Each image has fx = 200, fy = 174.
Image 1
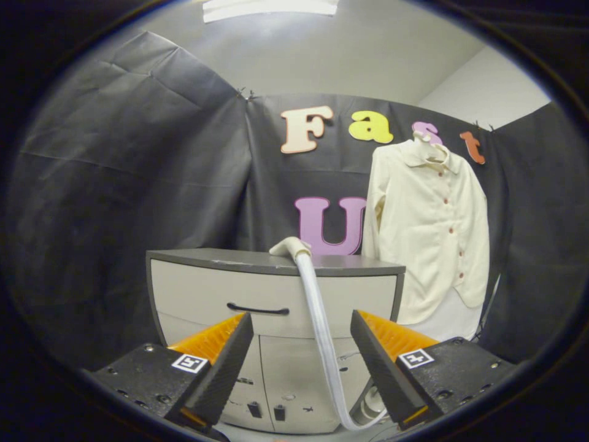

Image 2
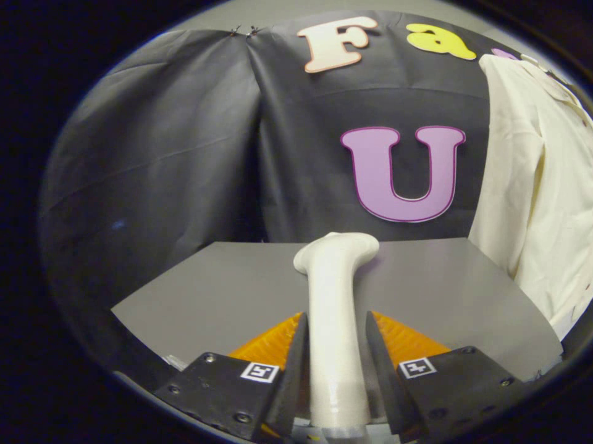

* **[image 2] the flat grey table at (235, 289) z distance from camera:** 0.216 metres
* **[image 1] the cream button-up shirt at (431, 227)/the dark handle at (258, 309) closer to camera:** the dark handle
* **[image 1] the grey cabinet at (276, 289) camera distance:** 0.317 metres
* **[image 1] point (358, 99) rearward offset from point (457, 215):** 0.518 metres
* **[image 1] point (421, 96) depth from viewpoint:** 1.942 metres
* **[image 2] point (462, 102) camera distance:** 0.309 metres
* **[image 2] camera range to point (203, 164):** 0.434 metres
